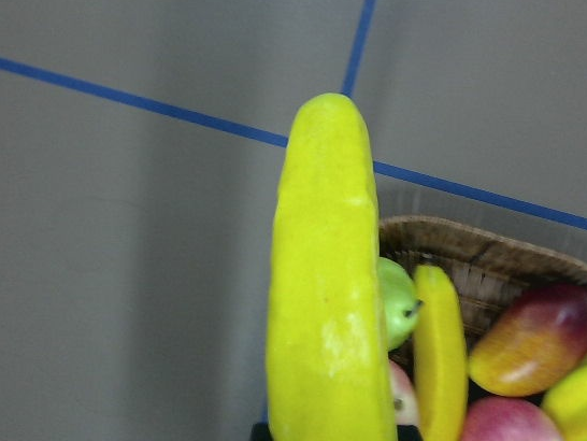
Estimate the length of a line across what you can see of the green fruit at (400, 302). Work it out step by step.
Real size ≈ 5.9 cm
Opposite edges: (395, 263), (406, 338)
Apparent size = √((406 - 395)² + (338 - 263)²) = 76 px
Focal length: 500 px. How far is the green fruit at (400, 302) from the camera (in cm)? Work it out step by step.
Depth = focal length · real size / apparent size = 500 · 5.9 / 76 = 38.8 cm
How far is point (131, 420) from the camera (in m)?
0.469
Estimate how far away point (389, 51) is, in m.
0.447
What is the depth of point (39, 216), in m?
0.460
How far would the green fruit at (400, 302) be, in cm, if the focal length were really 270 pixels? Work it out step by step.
Depth = focal length · real size / apparent size = 270 · 5.9 / 76 = 21.0 cm
